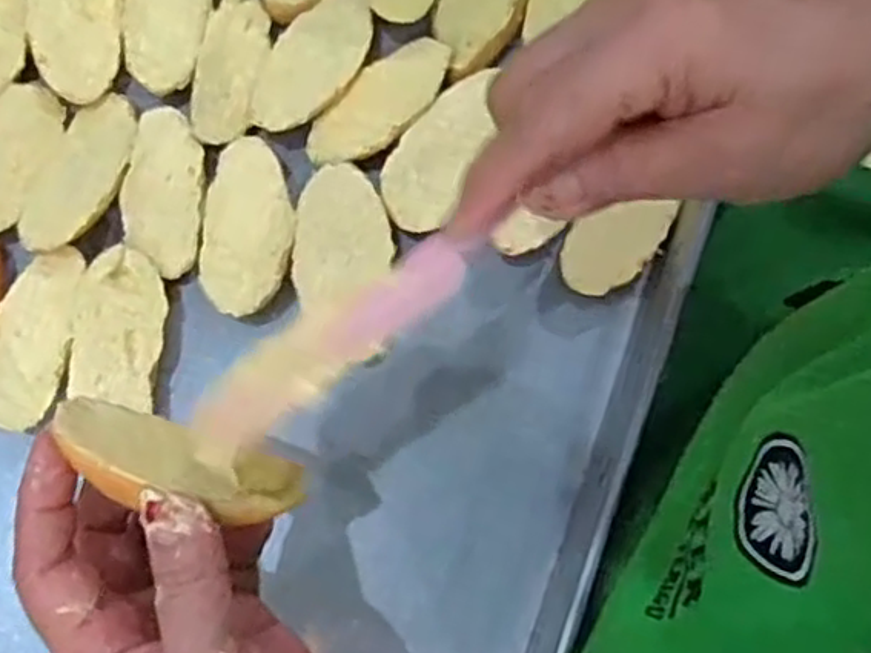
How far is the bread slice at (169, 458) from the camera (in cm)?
28.5
